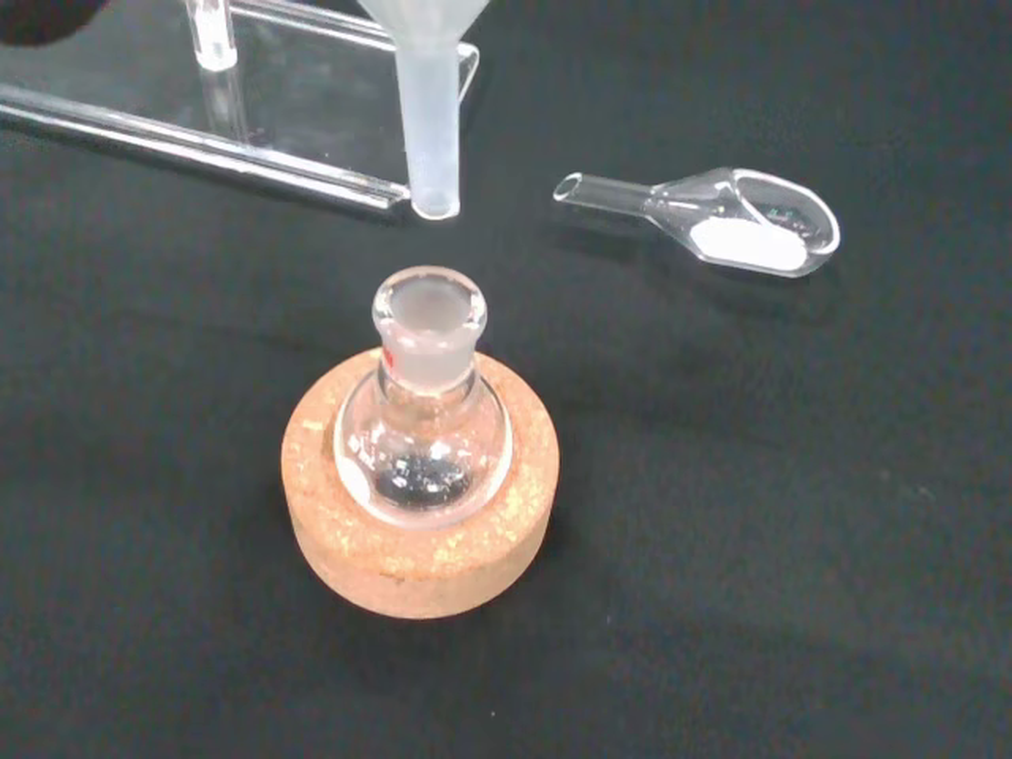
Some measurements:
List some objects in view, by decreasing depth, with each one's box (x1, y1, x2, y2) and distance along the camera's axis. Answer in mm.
1. clear acrylic stand: [0, 0, 410, 210], 393 mm
2. clear glass tube: [185, 0, 237, 73], 389 mm
3. clear glass tube: [553, 172, 653, 217], 366 mm
4. glass weighing funnel: [553, 168, 841, 278], 365 mm
5. glass round-bottom flask: [334, 267, 512, 528], 252 mm

